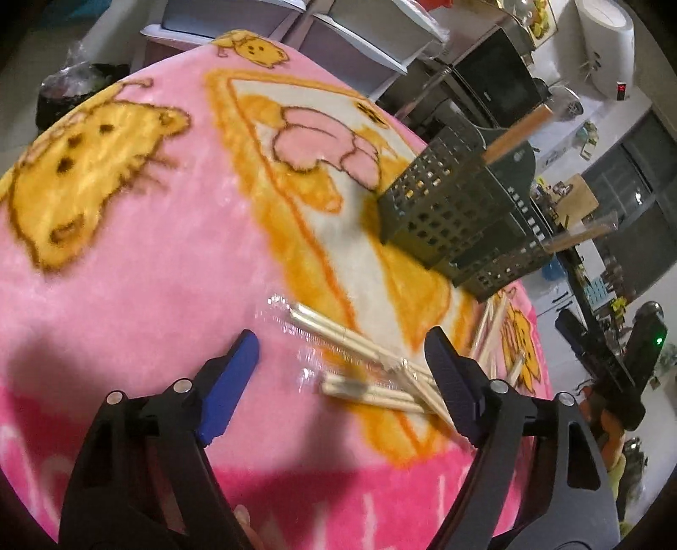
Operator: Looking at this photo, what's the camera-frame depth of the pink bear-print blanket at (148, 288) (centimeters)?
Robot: The pink bear-print blanket at (148, 288) sits about 9.4cm away.
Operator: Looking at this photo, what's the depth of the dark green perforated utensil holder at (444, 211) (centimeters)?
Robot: The dark green perforated utensil holder at (444, 211) sits about 19.6cm away.
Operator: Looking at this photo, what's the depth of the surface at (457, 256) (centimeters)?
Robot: The surface at (457, 256) sits about 24.5cm away.
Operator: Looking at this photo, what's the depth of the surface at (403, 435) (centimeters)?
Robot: The surface at (403, 435) sits about 13.3cm away.
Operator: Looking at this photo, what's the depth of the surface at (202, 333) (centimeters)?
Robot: The surface at (202, 333) sits about 10.2cm away.
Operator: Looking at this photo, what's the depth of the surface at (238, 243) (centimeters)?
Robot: The surface at (238, 243) sits about 13.6cm away.
